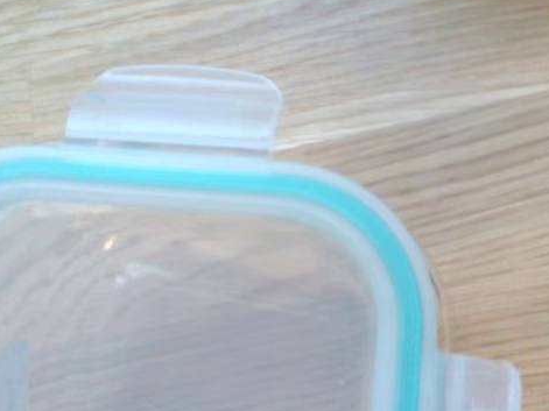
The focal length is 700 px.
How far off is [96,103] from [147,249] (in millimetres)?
57

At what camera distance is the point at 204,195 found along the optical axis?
0.234 meters

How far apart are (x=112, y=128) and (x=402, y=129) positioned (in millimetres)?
101

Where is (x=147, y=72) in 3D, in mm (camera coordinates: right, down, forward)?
(-45, -47, 252)

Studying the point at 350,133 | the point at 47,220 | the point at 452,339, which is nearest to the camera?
the point at 452,339

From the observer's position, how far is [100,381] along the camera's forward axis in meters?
0.234

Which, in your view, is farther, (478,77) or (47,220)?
(47,220)

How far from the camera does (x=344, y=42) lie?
0.758 ft

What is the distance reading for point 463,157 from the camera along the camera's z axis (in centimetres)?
21.2

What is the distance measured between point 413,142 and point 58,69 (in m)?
0.134

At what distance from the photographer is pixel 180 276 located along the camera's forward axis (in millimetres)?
234

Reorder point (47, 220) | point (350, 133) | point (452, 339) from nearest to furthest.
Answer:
1. point (452, 339)
2. point (350, 133)
3. point (47, 220)

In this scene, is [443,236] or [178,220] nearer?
[443,236]

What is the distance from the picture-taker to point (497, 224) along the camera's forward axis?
20.5 cm

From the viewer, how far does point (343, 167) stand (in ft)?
0.732

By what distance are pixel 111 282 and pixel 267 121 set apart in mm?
76

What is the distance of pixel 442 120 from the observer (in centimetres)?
21.6

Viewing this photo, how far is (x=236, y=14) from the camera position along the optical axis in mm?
245

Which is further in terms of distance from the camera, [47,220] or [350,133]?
[47,220]

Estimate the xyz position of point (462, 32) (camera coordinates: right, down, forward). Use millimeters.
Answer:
(59, -54, 219)

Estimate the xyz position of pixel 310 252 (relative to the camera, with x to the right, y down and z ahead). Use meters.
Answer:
(0.012, 0.015, 0.222)

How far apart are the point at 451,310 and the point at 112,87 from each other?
14.1cm

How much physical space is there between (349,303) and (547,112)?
8.2 centimetres
